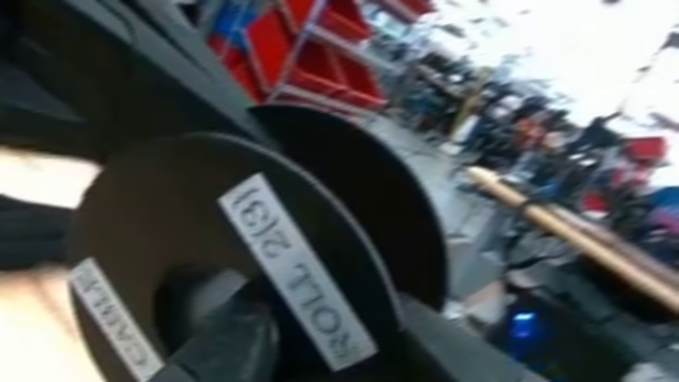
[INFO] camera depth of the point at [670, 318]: 2.344 m
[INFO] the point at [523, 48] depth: 4.160 m
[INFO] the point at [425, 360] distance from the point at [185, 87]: 0.071 m
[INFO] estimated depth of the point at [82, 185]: 0.547 m
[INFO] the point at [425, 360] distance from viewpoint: 0.083 m
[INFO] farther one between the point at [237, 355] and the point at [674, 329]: The point at [674, 329]
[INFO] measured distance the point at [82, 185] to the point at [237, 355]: 0.527 m
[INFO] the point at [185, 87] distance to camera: 0.119 m
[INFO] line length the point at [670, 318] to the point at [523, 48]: 2.307 m
